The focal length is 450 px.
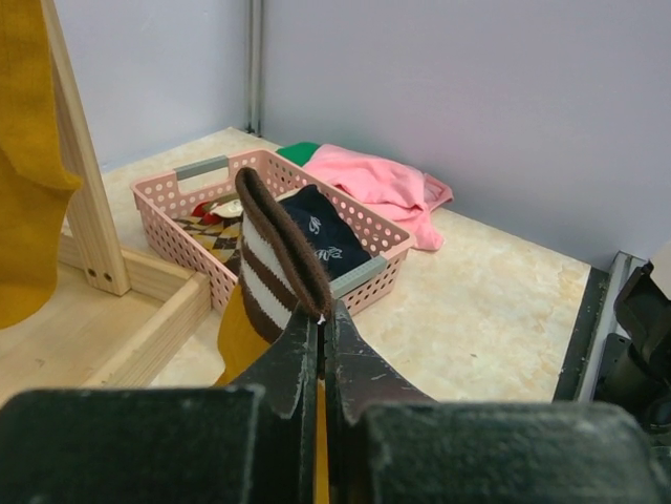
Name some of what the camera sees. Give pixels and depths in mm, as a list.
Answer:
- striped-cuff sock (275, 257): 142 mm

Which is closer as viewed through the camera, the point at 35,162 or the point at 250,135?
the point at 35,162

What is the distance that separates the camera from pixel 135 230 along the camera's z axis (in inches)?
23.82

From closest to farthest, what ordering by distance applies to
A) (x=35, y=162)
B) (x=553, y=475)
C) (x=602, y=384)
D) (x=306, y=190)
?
(x=553, y=475)
(x=35, y=162)
(x=602, y=384)
(x=306, y=190)

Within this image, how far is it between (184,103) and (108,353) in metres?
0.539

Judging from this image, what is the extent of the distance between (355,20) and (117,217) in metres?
0.507

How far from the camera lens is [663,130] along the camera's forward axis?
23.96 inches

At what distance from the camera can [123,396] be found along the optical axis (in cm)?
3.3

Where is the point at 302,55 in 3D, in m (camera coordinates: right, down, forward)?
(-0.063, -0.373, 0.857)

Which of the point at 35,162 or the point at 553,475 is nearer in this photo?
the point at 553,475

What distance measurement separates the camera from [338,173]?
0.709 metres

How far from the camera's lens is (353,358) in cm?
9.4

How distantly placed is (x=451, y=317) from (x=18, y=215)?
438mm

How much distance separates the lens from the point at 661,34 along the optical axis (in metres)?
0.569

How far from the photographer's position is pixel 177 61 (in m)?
0.772

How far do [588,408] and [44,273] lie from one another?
0.356 metres

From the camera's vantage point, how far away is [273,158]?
652mm

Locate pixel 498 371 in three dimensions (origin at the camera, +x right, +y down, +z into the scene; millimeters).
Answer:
(171, 125, 481)
